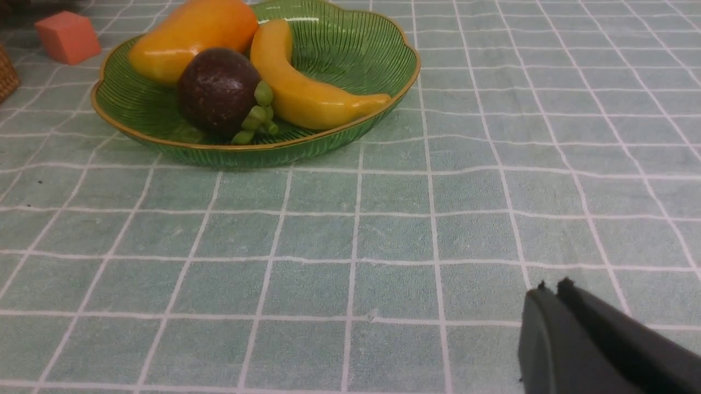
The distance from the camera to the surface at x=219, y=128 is 34.9 centimetres.
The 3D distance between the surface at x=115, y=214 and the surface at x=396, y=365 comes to 20.5 centimetres.
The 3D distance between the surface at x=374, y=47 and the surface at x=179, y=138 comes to 18.7 centimetres.
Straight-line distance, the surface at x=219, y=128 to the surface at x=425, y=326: 20.1 centimetres.
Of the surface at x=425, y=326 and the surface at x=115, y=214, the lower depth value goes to the surface at x=425, y=326.
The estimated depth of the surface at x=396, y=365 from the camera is 23.4 centimetres.
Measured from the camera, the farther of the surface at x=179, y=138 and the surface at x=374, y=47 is the surface at x=374, y=47.
